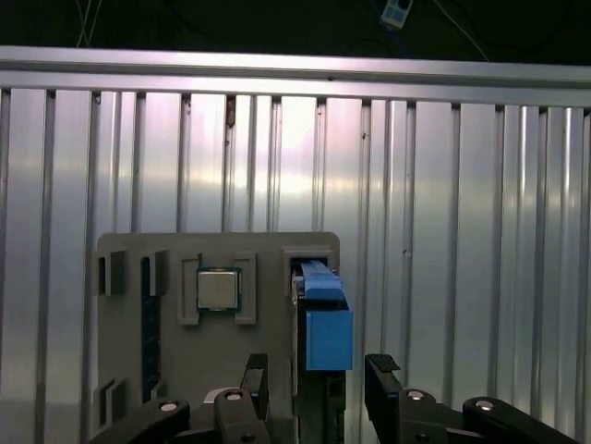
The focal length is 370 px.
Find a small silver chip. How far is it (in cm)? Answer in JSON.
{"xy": [216, 284], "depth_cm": 29.9}
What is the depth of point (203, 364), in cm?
31.0
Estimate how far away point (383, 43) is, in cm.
115.9
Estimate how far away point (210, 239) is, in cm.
31.1
